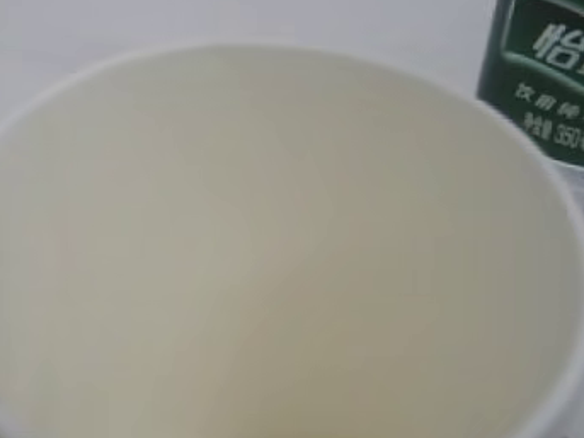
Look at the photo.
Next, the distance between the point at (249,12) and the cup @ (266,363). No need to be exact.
22 cm.
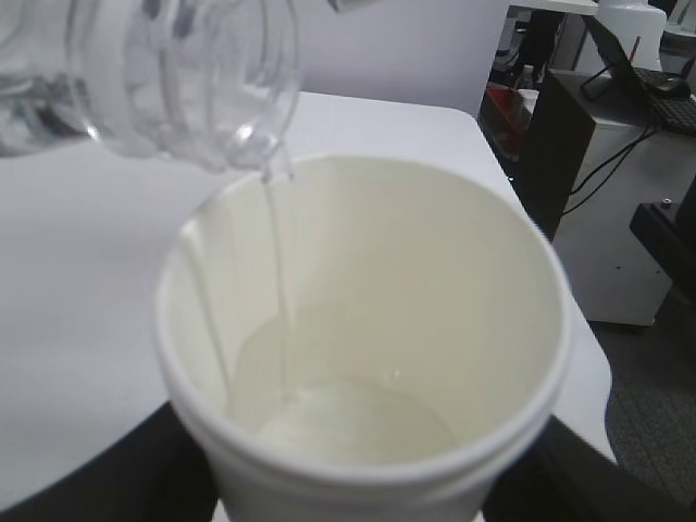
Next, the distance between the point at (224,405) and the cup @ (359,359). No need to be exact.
5 cm.
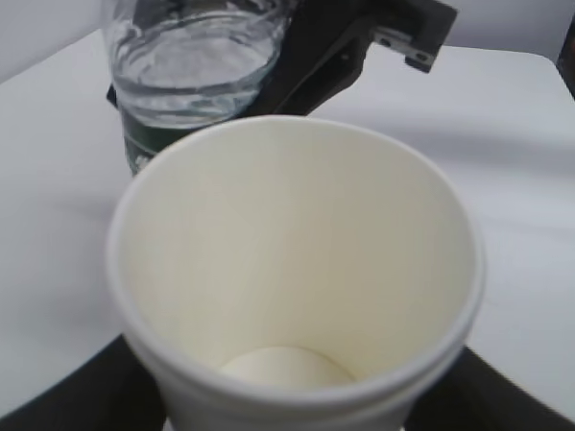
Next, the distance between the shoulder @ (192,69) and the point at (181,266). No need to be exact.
8 cm.
